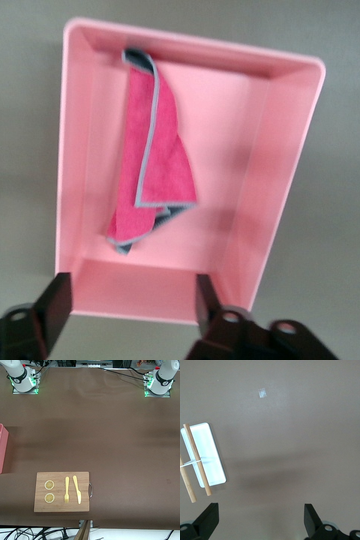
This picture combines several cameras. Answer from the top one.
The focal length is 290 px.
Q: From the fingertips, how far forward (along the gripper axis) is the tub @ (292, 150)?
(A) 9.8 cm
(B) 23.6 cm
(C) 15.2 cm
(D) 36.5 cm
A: C
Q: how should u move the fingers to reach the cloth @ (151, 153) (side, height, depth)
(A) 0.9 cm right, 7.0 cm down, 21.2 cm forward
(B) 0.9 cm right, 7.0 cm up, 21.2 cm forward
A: B
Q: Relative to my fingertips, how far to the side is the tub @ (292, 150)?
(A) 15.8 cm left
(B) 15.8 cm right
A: B
